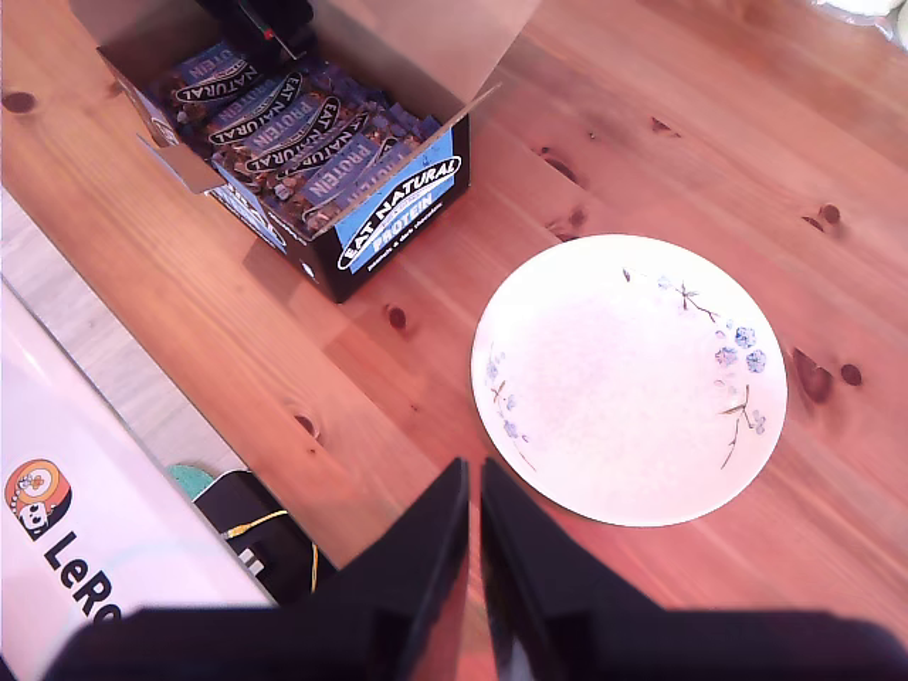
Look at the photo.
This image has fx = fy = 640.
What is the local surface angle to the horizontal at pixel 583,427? 1°
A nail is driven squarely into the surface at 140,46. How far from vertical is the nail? 89°
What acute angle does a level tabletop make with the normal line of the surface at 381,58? 0°
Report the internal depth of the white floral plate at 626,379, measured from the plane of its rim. 0.024 m
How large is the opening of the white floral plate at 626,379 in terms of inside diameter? 0.179 m
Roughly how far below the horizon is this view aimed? 66°
